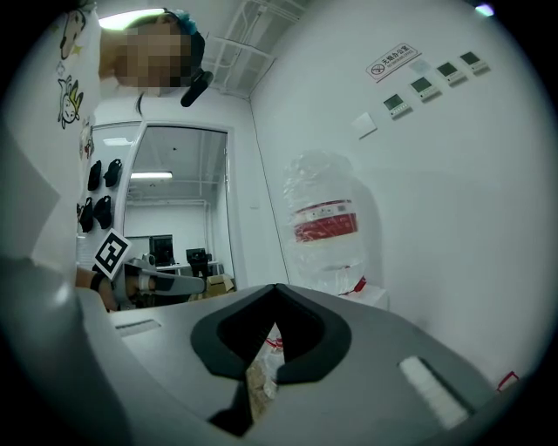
<question>camera to the surface at <229, 220> distance pls
[A] 107.0 cm
[B] 389.6 cm
[C] 164.6 cm
[D] 253.3 cm</question>
<answer>A</answer>
<question>What distance separates the surface at <178, 118> from the camera?
[A] 97.6 cm
[B] 54.6 cm</question>
<answer>A</answer>
<question>How far is the surface at <218, 145> away from the surface at <229, 220>?
[A] 262.0 cm
[B] 151.6 cm</question>
<answer>A</answer>
